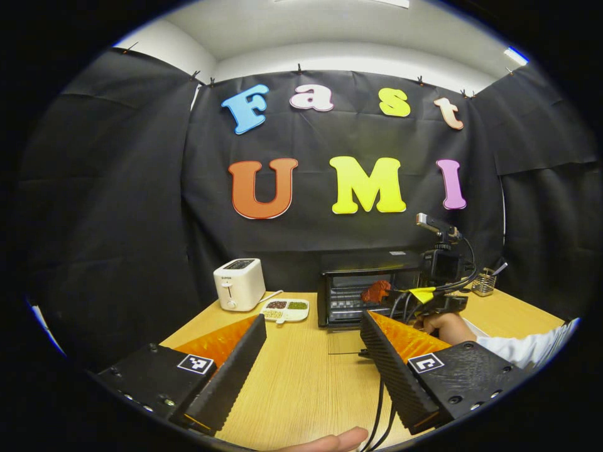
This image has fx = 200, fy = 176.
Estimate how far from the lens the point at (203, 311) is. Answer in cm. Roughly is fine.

~53 cm

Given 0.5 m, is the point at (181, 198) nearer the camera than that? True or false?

false

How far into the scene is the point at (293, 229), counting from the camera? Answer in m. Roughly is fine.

~0.81 m

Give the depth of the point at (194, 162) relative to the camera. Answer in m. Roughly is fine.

~0.77 m

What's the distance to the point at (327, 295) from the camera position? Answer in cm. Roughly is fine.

~45 cm

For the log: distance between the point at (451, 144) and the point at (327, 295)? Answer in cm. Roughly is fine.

~105 cm

